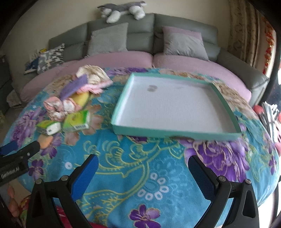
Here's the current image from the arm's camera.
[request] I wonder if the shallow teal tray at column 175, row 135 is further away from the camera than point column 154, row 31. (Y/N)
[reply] N.
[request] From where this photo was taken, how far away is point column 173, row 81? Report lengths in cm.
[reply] 34
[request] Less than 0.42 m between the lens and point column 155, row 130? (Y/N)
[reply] Y.
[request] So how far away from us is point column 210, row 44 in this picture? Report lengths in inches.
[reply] 30
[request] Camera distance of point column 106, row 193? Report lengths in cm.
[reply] 13
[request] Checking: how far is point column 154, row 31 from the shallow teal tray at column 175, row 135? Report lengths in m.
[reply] 1.16
